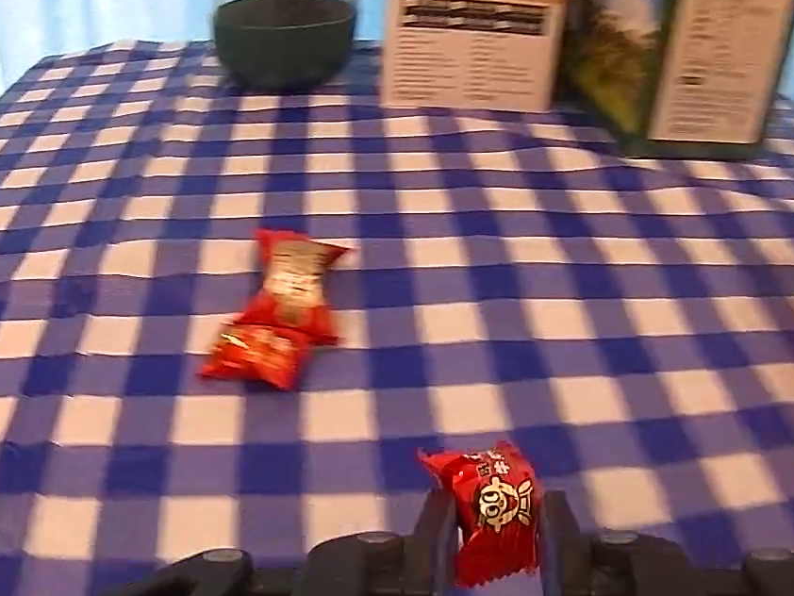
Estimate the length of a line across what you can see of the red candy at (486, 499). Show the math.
Physical span ≈ 2.9 cm
Edges: (473, 452), (509, 577)
Span in the image = sqrt((509 - 473)^2 + (577 - 452)^2) = 130 px
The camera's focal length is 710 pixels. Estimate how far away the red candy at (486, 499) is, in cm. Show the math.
Depth = focal length * physical span / span in the image = 710 * 2.9 / 130 = 15.8 cm
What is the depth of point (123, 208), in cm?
37.6
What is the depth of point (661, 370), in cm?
33.9
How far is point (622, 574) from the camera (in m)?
0.098
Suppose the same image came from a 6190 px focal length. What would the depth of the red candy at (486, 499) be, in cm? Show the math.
Depth = focal length * physical span / span in the image = 6190 * 2.9 / 130 = 138.1 cm
